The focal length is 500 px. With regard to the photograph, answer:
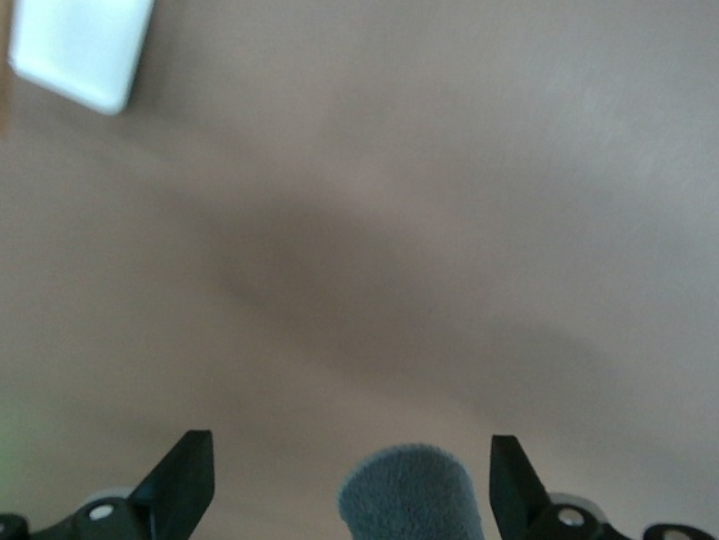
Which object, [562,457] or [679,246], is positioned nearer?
[679,246]

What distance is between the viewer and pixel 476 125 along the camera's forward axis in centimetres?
33.1

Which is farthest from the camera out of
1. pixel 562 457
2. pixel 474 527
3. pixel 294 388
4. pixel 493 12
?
pixel 562 457

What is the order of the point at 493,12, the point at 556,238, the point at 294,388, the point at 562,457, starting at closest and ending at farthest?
the point at 493,12 < the point at 556,238 < the point at 294,388 < the point at 562,457

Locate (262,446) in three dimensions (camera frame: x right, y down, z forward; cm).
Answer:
(-9.0, 16.5, 47.0)

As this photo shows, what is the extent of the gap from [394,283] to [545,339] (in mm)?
142

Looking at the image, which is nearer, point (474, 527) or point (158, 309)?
point (474, 527)

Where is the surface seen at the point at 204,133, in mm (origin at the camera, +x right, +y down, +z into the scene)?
(-101, -89, 331)

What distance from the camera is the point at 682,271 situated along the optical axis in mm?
386

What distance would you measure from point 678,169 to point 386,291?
0.230 m

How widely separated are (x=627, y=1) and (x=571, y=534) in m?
0.316

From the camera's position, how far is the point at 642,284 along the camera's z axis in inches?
15.42

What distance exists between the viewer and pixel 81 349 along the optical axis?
413 millimetres

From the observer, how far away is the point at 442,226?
365 millimetres

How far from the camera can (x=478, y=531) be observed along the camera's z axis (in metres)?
0.185

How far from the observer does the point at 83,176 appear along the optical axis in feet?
1.128

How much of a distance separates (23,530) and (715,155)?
0.421 metres

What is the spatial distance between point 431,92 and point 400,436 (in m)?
0.307

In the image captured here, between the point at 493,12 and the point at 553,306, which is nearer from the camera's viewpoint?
the point at 493,12

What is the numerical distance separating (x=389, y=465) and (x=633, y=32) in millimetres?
296

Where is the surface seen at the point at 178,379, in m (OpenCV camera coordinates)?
(-0.153, 0.092, 0.429)

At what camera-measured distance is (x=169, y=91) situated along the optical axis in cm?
31.8

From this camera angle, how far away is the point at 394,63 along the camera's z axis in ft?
1.023
